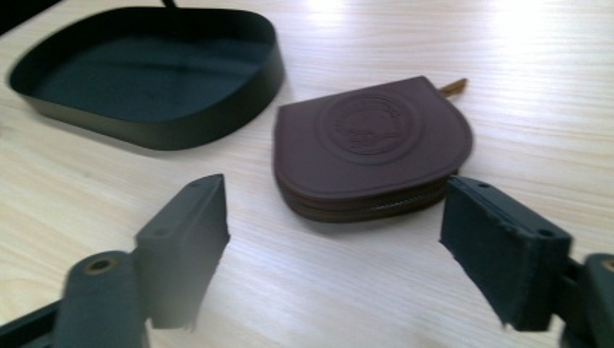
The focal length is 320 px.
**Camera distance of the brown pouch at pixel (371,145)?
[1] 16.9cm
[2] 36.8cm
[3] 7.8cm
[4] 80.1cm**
[1]

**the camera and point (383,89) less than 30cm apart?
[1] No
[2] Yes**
[2]

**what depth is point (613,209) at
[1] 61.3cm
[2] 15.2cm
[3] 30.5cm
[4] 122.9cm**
[2]

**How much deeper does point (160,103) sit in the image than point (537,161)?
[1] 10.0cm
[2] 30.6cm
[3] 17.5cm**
[1]

